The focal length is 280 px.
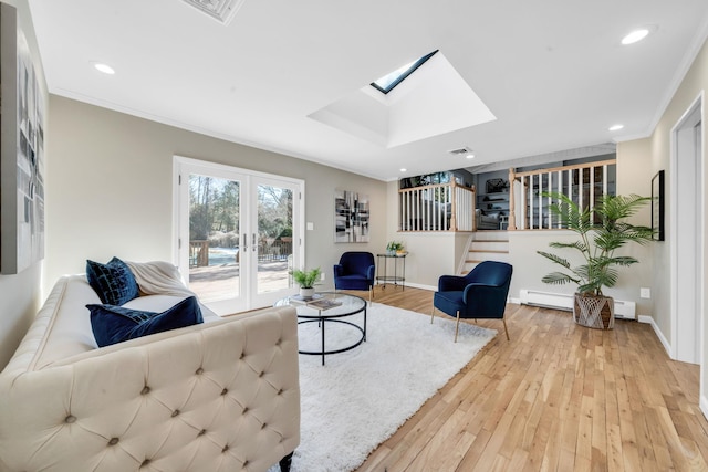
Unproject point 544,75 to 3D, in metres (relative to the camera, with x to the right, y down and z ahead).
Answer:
(1.51, -1.27, 2.22)

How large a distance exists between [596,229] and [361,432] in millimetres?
3688

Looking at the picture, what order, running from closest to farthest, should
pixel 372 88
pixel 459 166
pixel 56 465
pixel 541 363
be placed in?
1. pixel 56 465
2. pixel 541 363
3. pixel 372 88
4. pixel 459 166

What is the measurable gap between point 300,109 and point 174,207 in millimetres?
1813

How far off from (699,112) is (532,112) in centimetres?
113

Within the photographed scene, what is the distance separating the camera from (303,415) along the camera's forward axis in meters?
1.70

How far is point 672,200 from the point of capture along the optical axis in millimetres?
2510

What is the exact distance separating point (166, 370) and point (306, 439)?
39.4 inches

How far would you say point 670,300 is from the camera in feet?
8.43

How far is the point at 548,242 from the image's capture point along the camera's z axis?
420 cm

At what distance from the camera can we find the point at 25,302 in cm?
159

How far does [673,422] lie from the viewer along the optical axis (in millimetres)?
1668

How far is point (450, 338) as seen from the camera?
2910mm

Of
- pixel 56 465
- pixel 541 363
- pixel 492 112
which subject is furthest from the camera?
pixel 492 112

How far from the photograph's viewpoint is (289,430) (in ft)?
4.02

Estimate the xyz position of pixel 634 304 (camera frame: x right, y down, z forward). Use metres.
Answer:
(3.55, 0.87, 3.56)

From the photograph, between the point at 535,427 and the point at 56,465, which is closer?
the point at 56,465

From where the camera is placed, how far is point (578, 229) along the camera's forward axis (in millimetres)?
3539

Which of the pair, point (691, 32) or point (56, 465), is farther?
point (691, 32)

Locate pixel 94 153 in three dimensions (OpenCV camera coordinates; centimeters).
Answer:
(-250, -80, 271)

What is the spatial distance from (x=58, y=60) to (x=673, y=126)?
5025mm

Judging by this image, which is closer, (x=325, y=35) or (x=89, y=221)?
(x=325, y=35)

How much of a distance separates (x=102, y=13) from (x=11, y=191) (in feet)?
4.29
